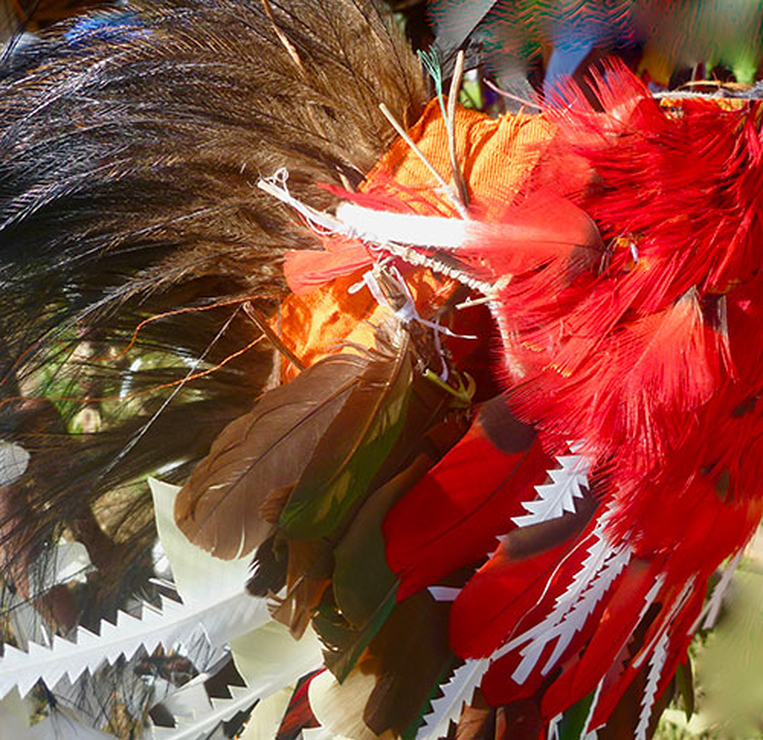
**Question:** the depth at the white zigzag strip at [557, 492]? (in millimetres)
**Answer:** I'd say 595 mm.

**Question:** Estimate how far from the lens the spot at pixel [12, 563] is. (in millimetres)
**Answer:** It's 590 mm away.

**Question:** Give the depth of the orange fabric at [486, 186] relative to the camera. (in millimetres)
**Answer:** 587 mm from the camera.

**Question:** From the camera, how far is the brown feather at [263, 458]? (in millimetres)
**Answer:** Approximately 578 mm.

**Question:** How far is the spot at pixel [12, 563] to the white zigzag strip at [557, 492]? (in millimetres)
**Answer:** That's roughly 249 mm.

**Question:** Between the orange fabric at [486, 186] and the brown feather at [263, 458], what's the distance? (in millimetres)
**Answer:** Estimated: 157 mm.

**Question:** Need depth of the spot at pixel [595, 484] from the camera. (in millimetres)
**Answer:** Maybe 604 mm.

**Question:** Find the depth of the spot at pixel [627, 330]. (in millimetres)
**Answer:** Looks like 566 mm.

